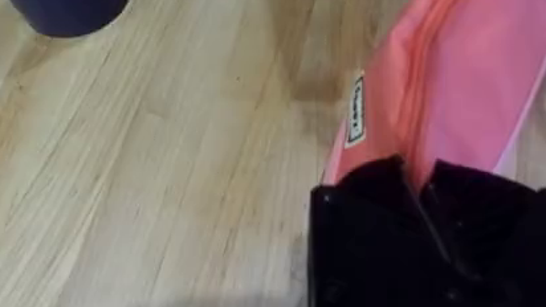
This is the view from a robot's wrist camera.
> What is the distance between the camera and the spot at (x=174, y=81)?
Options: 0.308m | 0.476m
0.308m
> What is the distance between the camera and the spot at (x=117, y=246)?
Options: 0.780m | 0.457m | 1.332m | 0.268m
0.268m
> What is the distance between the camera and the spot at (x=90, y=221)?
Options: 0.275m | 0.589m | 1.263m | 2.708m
0.275m
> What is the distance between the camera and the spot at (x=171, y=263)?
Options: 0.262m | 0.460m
0.262m
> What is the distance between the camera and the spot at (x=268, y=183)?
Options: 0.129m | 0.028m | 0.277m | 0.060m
0.277m
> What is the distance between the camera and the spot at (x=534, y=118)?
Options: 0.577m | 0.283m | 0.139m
0.283m
